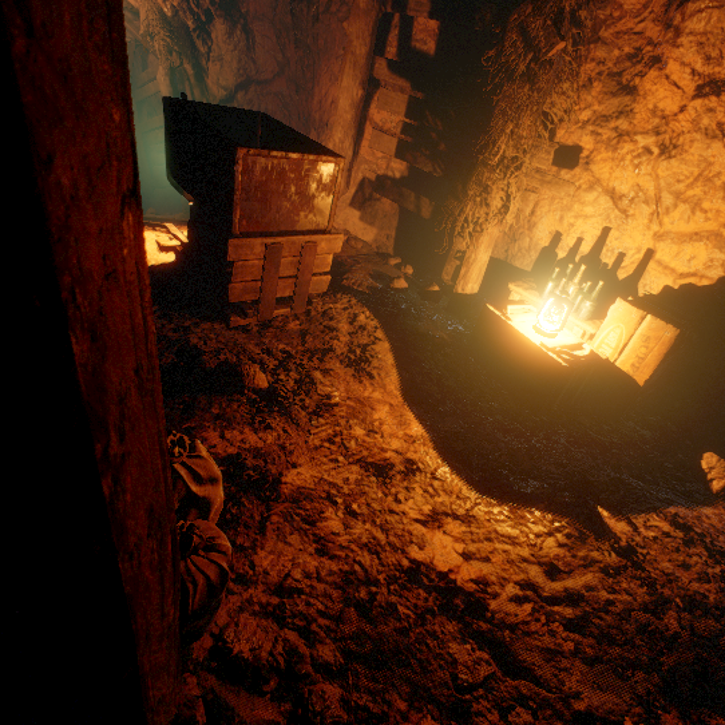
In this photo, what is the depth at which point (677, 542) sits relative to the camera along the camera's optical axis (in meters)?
2.77

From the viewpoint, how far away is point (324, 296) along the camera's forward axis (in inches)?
187

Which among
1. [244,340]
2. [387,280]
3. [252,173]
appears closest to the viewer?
[252,173]

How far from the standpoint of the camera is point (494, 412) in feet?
12.8

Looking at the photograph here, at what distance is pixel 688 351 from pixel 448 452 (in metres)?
2.80

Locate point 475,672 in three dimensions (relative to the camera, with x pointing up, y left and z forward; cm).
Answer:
(-149, -55, 203)

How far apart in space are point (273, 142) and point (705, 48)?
3871 millimetres

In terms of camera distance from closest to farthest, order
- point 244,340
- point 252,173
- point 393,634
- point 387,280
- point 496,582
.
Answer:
point 393,634, point 496,582, point 252,173, point 244,340, point 387,280

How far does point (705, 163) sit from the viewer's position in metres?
3.65

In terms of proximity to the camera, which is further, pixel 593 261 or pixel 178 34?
pixel 178 34

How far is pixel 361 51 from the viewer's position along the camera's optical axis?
17.7ft

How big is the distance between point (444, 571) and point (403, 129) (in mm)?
5264

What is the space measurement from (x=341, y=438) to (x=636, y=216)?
3748mm

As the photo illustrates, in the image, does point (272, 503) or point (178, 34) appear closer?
point (272, 503)

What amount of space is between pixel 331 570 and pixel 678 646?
1953 millimetres

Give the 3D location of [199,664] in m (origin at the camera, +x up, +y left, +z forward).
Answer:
(-1.27, 0.68, 1.84)

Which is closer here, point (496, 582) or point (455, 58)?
point (496, 582)

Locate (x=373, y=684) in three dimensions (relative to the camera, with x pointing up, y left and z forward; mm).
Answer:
(-1494, -57, 1985)

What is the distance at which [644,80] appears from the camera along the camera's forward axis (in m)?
3.62

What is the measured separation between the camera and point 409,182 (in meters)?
6.00

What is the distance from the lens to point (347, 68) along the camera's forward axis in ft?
18.1

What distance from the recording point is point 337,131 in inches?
233

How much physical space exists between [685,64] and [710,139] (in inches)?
26.2
